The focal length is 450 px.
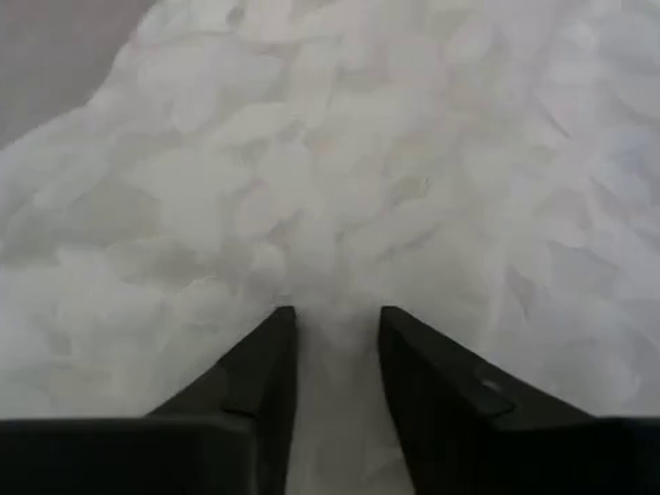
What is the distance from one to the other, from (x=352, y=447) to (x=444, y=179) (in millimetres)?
75

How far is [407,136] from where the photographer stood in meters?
0.129

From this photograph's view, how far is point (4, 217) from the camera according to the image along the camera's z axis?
0.367ft

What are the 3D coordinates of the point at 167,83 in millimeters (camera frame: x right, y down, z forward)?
(-48, -48, 126)

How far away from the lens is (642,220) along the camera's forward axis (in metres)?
0.130

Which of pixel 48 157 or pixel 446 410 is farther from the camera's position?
pixel 48 157

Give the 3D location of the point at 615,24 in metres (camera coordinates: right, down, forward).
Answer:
(0.084, -0.066, 0.138)

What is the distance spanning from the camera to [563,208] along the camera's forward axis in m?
0.128

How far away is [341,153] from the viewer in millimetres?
127

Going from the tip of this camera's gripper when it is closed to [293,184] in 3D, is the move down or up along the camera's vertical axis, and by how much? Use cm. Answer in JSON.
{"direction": "up", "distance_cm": 3.7}

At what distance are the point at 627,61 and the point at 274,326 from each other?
127 millimetres

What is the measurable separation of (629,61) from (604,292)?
0.068m

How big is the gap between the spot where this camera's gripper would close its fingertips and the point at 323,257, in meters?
0.020

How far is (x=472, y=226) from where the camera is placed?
4.89 inches

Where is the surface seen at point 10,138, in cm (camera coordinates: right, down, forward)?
(-9.0, -3.1, 11.8)

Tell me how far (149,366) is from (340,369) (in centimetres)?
4.8

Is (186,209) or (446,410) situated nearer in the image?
(446,410)

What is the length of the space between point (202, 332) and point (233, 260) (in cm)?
2.0

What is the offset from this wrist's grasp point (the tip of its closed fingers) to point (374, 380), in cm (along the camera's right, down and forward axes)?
(0.9, 1.3, 0.2)

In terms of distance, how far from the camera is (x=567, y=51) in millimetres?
134

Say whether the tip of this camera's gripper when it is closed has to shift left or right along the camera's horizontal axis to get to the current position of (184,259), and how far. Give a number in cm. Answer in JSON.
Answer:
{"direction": "left", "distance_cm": 4.0}

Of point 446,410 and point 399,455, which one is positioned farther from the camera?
point 399,455

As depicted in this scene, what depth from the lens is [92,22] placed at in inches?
5.12

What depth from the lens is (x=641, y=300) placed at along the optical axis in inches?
4.86

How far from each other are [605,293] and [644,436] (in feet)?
0.324
